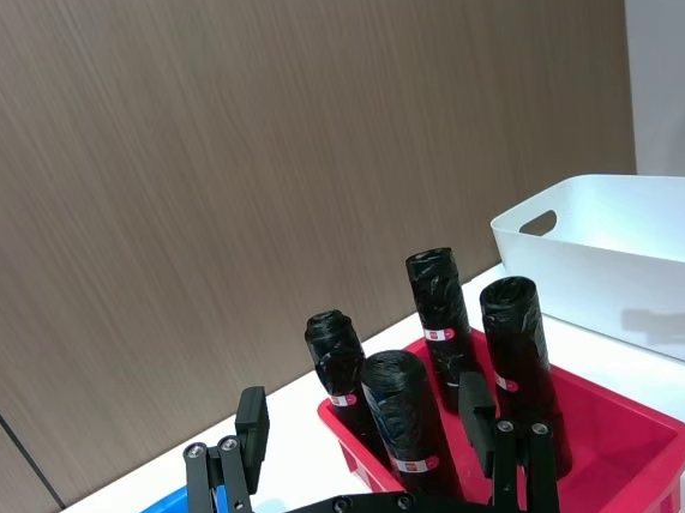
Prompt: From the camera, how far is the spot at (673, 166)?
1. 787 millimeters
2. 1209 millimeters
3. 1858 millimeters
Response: 1. 787 millimeters

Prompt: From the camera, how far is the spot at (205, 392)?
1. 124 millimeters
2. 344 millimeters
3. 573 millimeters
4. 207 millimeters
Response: 3. 573 millimeters

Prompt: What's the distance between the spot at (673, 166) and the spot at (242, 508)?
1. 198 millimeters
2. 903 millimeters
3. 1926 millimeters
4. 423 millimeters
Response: 2. 903 millimeters

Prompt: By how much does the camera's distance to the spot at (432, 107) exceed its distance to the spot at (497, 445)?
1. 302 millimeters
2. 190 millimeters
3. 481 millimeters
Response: 3. 481 millimeters

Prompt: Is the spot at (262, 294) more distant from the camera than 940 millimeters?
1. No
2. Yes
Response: 1. No

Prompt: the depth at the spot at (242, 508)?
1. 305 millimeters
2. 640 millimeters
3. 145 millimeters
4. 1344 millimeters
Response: 3. 145 millimeters

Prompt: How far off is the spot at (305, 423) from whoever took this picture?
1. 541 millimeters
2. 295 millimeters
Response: 1. 541 millimeters

